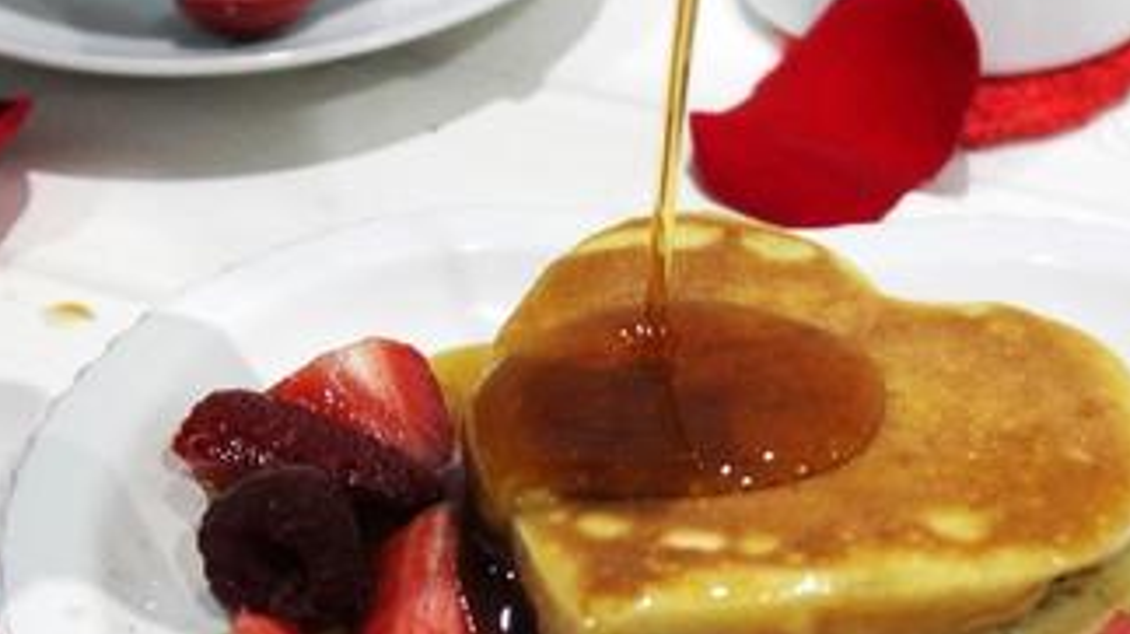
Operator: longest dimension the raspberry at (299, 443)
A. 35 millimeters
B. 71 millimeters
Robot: A
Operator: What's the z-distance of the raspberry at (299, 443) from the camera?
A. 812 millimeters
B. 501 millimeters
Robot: B
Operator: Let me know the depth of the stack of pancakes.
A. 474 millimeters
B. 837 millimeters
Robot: A
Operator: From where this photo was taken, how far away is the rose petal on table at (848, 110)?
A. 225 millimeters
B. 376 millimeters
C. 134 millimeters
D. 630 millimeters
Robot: D
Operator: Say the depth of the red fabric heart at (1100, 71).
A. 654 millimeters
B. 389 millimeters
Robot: A
